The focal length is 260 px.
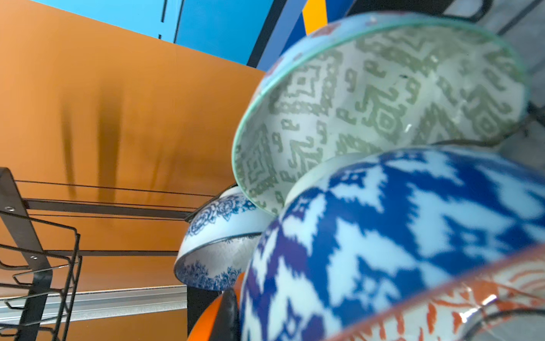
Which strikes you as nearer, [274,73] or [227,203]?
[274,73]

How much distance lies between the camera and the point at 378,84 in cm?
14.7

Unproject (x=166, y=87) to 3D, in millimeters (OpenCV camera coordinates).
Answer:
(-98, -71, 223)

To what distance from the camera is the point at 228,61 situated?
0.722 feet

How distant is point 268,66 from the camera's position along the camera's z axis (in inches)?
9.21

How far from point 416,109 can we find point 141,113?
22.5cm

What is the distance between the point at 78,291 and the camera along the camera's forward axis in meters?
0.540

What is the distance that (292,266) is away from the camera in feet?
0.216

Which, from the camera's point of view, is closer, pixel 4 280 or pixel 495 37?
pixel 495 37

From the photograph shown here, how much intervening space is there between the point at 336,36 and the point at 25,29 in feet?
0.708

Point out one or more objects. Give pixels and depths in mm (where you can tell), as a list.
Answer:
- pale green patterned bowl [383,90]: 150 mm
- blue-and-white floral bowl [217,246]
- orange-and-white geometric bowl [383,249]: 55 mm

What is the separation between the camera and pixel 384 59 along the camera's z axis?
134 mm

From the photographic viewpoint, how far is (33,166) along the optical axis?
0.252 m

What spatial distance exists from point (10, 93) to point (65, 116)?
40 mm

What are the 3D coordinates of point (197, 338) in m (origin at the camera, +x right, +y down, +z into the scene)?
(-0.047, 0.095, 0.159)

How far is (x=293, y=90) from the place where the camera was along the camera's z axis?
0.143 m

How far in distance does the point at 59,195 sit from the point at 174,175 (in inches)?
5.63

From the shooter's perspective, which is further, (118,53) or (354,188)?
(118,53)
